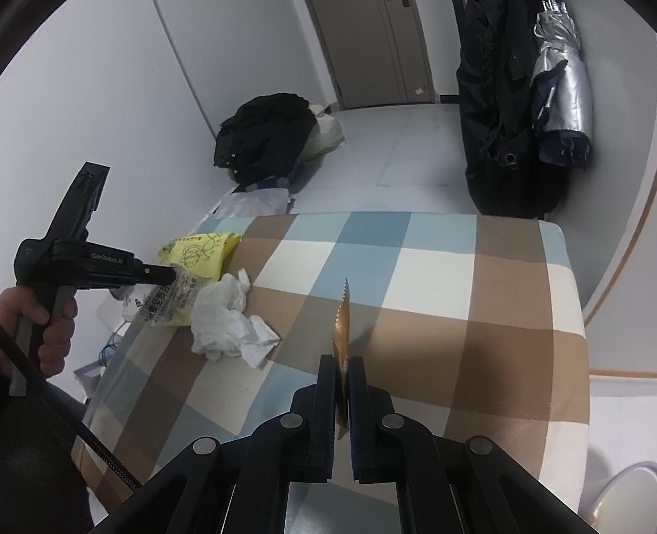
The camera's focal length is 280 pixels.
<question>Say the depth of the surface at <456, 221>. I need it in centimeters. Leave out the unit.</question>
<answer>23.8</answer>
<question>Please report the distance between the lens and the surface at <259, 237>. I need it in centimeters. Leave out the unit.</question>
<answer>31.2</answer>
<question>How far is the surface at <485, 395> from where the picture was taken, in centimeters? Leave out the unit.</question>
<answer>13.3</answer>
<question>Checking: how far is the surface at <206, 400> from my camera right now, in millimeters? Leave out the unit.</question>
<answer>188</answer>
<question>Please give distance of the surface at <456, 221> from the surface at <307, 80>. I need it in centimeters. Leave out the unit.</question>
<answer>225.6</answer>
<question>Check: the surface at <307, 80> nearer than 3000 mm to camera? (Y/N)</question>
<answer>Y</answer>
